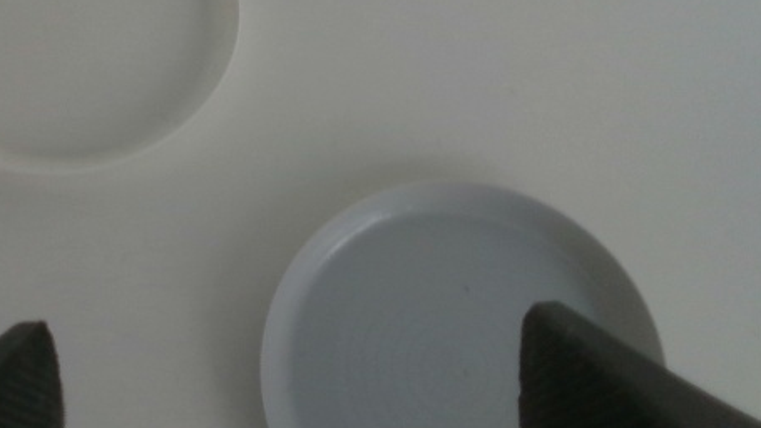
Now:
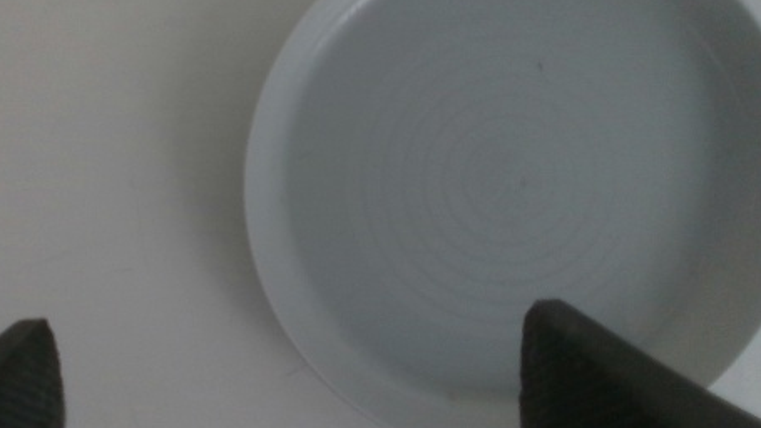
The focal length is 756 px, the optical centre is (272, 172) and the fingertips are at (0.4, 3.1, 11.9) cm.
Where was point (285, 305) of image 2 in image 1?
out of view
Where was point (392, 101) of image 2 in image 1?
[364, 313]
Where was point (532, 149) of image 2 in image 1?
[469, 348]
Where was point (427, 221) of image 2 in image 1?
[396, 403]
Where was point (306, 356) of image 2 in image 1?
out of view
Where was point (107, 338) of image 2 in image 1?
out of view
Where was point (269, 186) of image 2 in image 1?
[278, 376]
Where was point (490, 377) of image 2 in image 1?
out of view
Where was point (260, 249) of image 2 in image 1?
[271, 422]
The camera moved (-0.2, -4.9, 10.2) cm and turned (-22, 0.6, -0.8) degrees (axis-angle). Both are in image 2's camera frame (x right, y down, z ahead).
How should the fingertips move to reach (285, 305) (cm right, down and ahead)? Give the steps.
In image 1: out of view, so can't triangulate
Estimated depth ~ 25.2 cm
Right of the camera = (x - centre x) * depth / focal length = (285 - 272) * 25.2 / 756 = 0.4 cm
Down from the camera = (y - centre y) * depth / focal length = (305 - 172) * 25.2 / 756 = 4.4 cm
From the fingertips = (right, down, depth) - fingertips = (0.4, 4.4, 25.2) - (0.4, 3.1, 11.9) = (0.0, 1.3, 13.3) cm
Between the fingers? no
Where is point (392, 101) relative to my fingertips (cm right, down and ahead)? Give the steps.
In image 1: (364, 313)
Lens distortion: small
Without the rotation = (364, 313) rotated by (22, -0.6, 0.8) degrees = (356, 20)
Shift in y = 20 - 101 = -81 px
Pixels from centre = 20 - 172 = -152 px
Depth = (focal length * move down - pixels from centre * move ahead) / shift = (756 * (-4.9) - (-152) * 10.2) / (-81) = (-3704.4 - (-1550.4)) / (-81) = -2154 / (-81) = 26.6 cm
Right of the camera = (x - centre x) * depth / focal length = (392 - 272) * 26.6 / 756 = 4.2 cm
Down from the camera = (y - centre y) * depth / focal length = (101 - 172) * 26.6 / 756 = -2.5 cm
From the fingertips = (right, down, depth) - fingertips = (4.2, -2.5, 26.6) - (0.4, 3.1, 11.9) = (3.8, -5.6, 14.7) cm
Between the fingers? no
